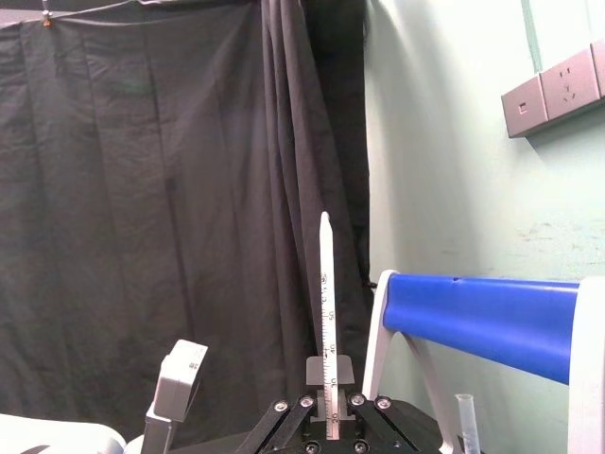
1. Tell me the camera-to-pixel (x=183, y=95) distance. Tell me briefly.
Its depth is about 118.4 cm.
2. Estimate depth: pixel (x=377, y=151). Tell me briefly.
Approximately 128.6 cm.
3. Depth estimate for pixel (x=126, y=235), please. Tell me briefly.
Pixel (x=126, y=235) sits about 114.9 cm away.
